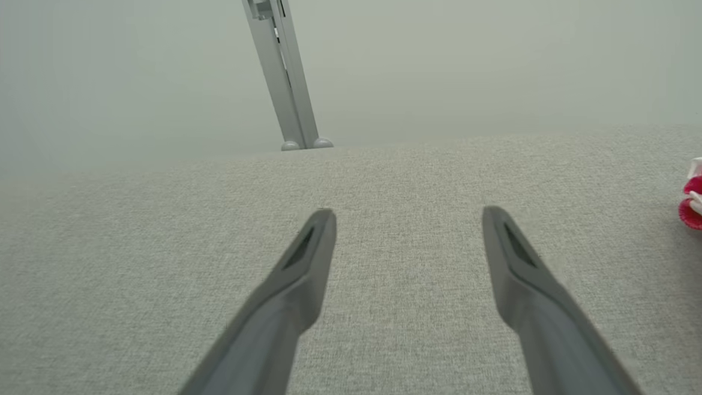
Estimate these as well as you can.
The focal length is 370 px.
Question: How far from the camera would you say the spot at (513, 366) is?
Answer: About 0.180 m

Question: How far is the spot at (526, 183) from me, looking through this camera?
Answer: About 0.300 m

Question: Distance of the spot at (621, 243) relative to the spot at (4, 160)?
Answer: About 1.179 m

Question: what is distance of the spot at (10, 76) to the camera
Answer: About 0.769 m

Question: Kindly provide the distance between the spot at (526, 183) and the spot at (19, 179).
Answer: About 0.597 m

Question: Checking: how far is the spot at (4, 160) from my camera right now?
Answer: About 0.898 m

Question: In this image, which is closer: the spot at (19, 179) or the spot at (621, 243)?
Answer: The spot at (621, 243)

